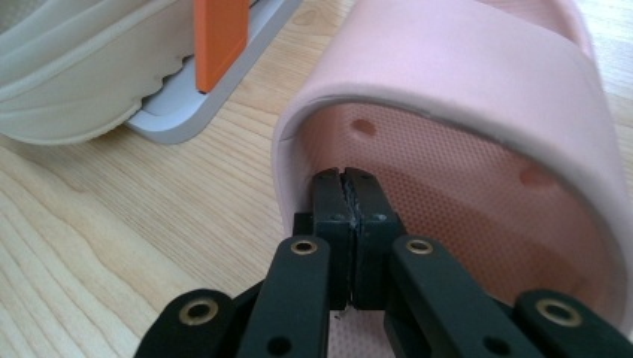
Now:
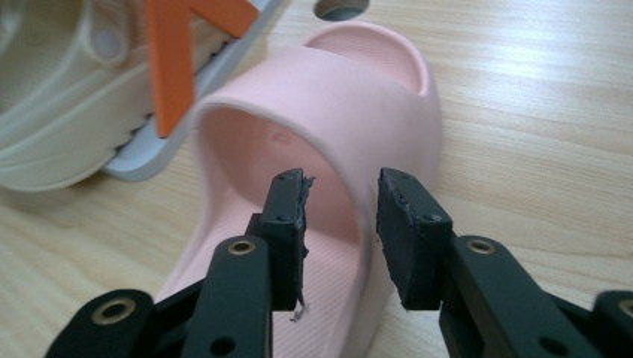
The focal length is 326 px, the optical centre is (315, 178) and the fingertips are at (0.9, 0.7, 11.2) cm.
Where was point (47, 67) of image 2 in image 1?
out of view
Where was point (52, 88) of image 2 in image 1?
[61, 9]
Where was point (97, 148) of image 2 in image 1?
[121, 97]
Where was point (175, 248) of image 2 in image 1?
[210, 243]
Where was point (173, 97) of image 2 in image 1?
[221, 38]
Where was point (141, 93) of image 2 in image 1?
[180, 26]
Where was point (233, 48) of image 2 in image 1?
out of view
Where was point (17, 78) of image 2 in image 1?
out of view
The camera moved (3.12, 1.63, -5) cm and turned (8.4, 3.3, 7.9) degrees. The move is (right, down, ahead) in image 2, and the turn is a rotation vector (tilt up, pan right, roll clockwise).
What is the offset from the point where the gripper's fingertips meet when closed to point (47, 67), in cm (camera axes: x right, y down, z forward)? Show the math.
Match in image 1: out of view, so can't triangulate
Depth ≈ 22.3 cm
Right of the camera ≈ -18.6 cm
Down from the camera ≈ -7.7 cm
From the fingertips = (right, down, depth) - fingertips = (-18.6, -7.7, 22.3) - (0.9, 0.7, 11.2) = (-19.5, -8.4, 11.1) cm
If I closed now, would that point be between the fingertips? no
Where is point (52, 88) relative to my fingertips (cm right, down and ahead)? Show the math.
Match in image 1: (61, 9)
Lens distortion: small
Corrected for the turn = (61, 9) rotated by (-8.4, -3.3, -7.9) degrees = (27, 96)
Shift in x = 27 - 52 = -25 px
Pixels from centre = 27 - 315 = -288 px
Depth = (focal length · move right - pixels from centre · move ahead) / shift = (326 · 3.12 - (-288) · (-5)) / (-25) = (1017.12 - 1440) / (-25) = -422.88 / (-25) = 16.9 cm
Right of the camera ≈ -13.8 cm
Down from the camera ≈ -4.7 cm
From the fingertips = (right, down, depth) - fingertips = (-13.8, -4.7, 16.9) - (0.9, 0.7, 11.2) = (-14.7, -5.4, 5.7) cm
If I closed now, would that point be between the fingertips? no
